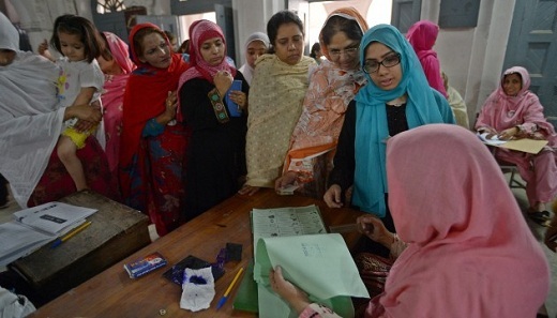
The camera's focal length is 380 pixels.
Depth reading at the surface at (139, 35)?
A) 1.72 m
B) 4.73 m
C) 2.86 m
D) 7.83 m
A
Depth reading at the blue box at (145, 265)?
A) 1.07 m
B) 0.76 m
A
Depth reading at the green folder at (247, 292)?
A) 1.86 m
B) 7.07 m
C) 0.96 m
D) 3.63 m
C
